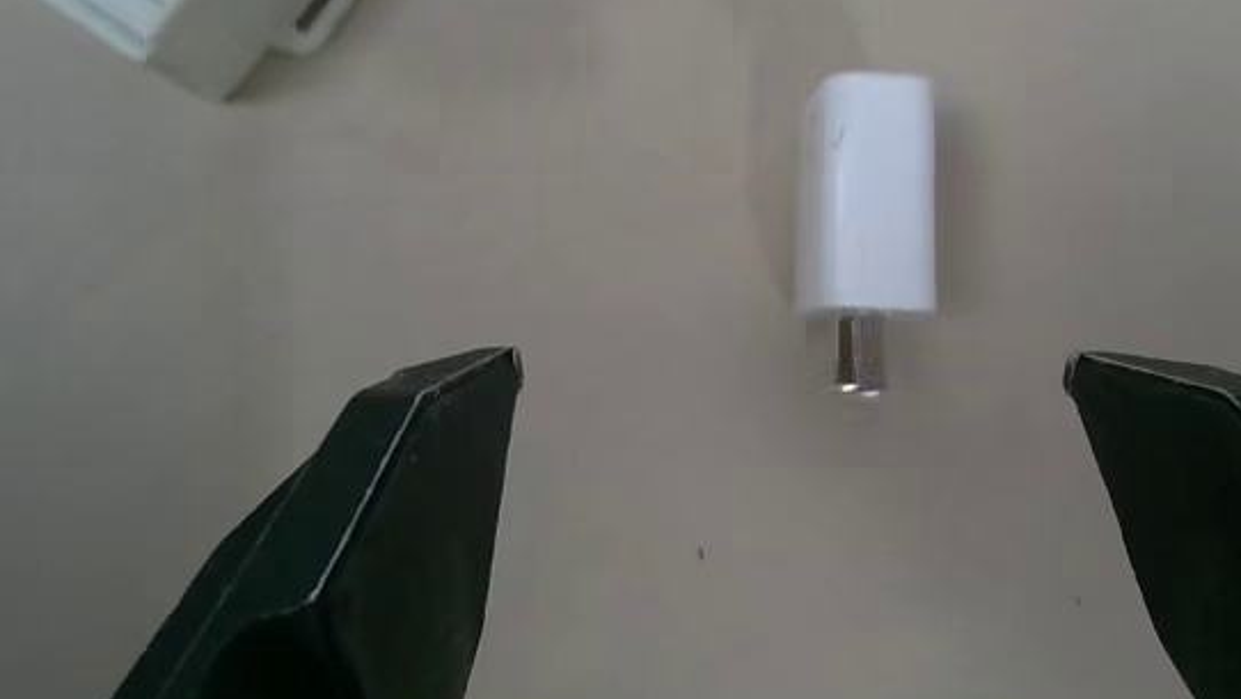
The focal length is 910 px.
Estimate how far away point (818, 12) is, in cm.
21.5
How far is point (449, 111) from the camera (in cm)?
20.5
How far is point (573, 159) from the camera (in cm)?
20.8
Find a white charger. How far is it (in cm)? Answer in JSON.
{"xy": [866, 170], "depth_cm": 18.5}
